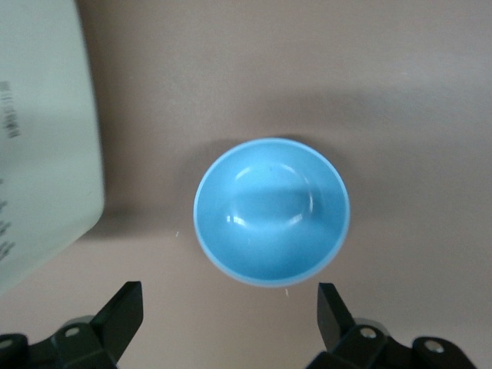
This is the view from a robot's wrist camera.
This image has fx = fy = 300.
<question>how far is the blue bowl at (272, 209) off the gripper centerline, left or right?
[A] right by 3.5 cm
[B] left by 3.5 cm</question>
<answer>A</answer>
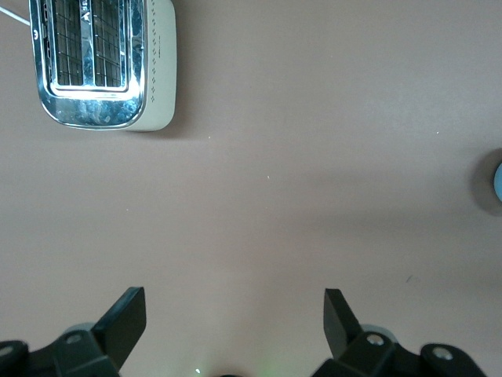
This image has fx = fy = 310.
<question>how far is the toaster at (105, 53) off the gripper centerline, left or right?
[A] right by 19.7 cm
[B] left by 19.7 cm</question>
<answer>B</answer>
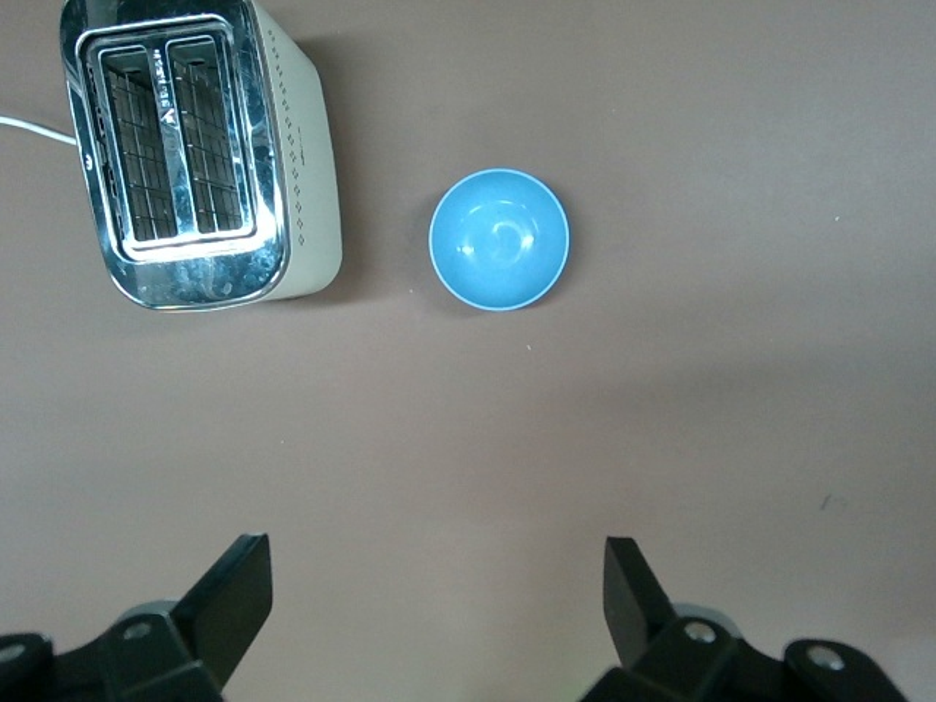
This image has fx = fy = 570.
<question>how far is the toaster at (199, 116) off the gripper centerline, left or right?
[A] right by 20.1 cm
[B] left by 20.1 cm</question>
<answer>B</answer>
